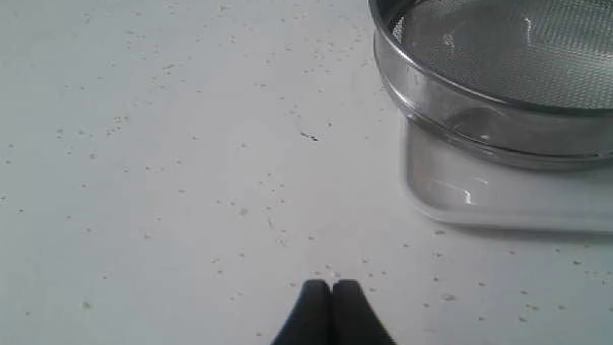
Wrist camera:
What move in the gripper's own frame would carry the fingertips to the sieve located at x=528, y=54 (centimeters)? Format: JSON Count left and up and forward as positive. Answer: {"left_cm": -13.4, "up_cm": 3.5, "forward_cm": 24.1}
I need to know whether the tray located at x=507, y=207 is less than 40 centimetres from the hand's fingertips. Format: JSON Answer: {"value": true}
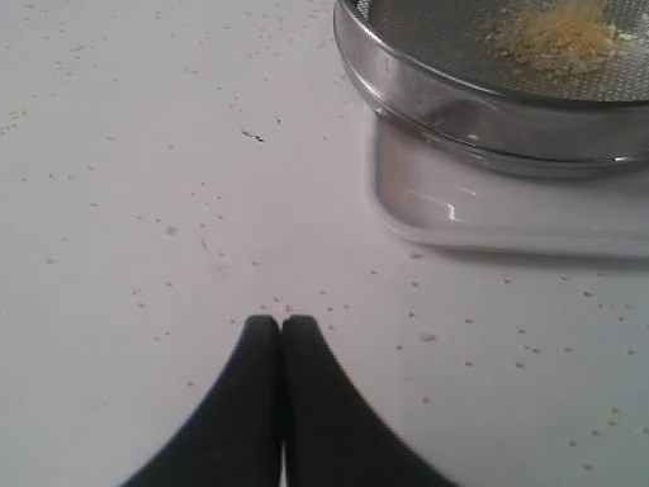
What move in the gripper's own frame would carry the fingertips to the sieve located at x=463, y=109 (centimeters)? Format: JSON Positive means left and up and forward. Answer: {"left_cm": -7.7, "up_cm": 1.5, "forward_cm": 15.1}
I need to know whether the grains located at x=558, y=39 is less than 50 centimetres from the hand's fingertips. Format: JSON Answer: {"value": true}
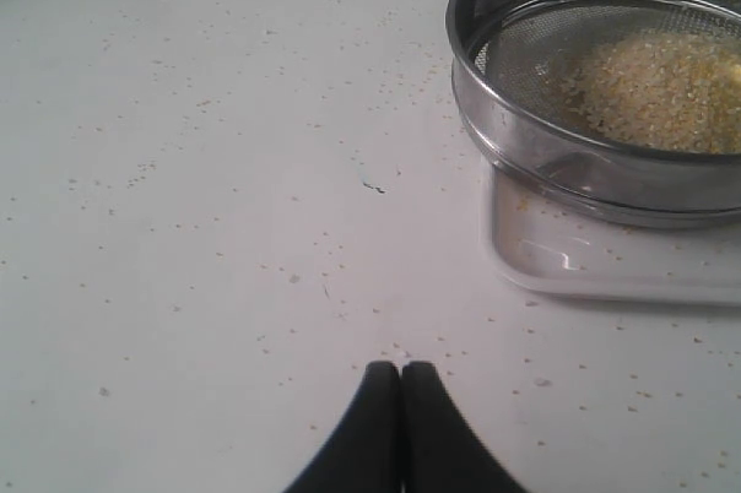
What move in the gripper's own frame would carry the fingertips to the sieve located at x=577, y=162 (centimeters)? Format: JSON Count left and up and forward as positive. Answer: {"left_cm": -7.7, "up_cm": 1.5, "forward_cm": 15.1}
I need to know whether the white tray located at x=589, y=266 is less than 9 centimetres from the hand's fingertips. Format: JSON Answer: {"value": false}
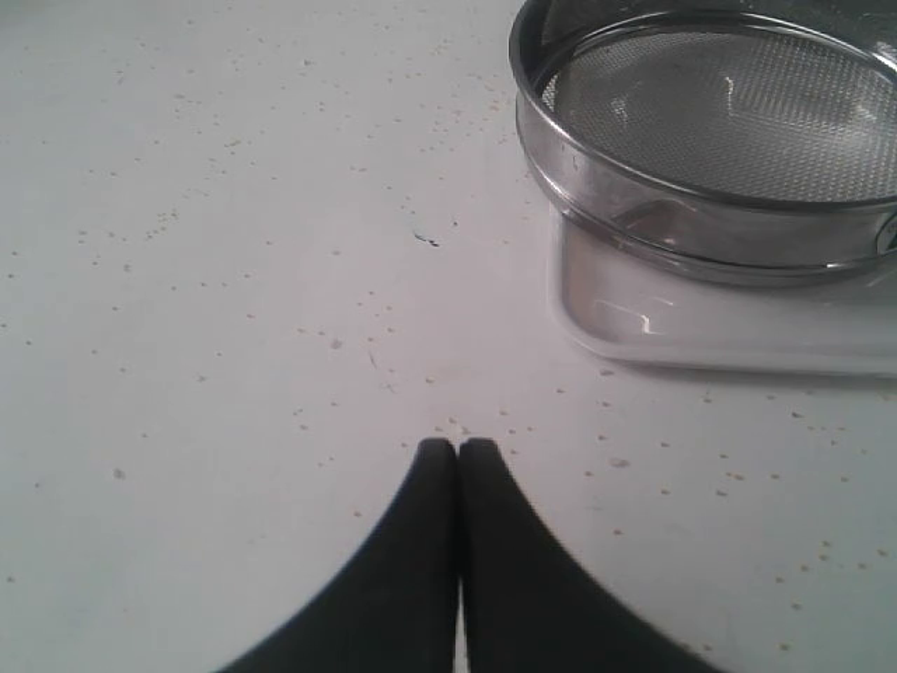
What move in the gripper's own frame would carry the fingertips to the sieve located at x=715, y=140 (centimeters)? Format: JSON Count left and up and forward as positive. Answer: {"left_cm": -12.4, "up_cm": 3.0, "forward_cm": 23.1}
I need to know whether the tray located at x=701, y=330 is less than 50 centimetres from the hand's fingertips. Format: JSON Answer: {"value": true}
